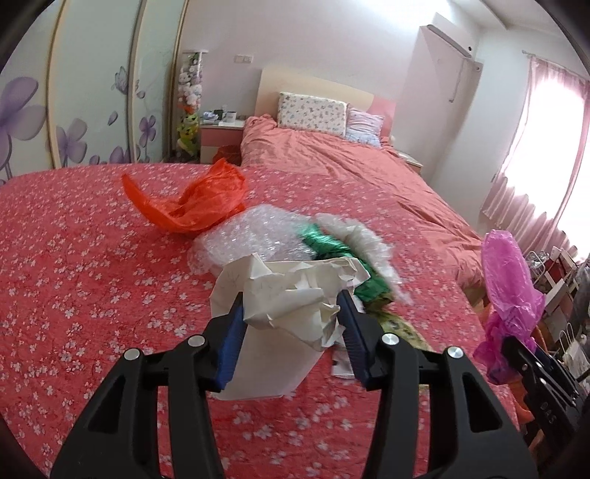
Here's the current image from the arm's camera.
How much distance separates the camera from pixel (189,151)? 1.93 m
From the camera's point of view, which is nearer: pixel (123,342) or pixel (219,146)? pixel (123,342)
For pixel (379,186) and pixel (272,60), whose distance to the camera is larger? pixel (272,60)
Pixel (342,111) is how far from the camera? 1.89 m
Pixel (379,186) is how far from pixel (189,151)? 1.75 m
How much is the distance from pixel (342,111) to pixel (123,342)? 2.28 m
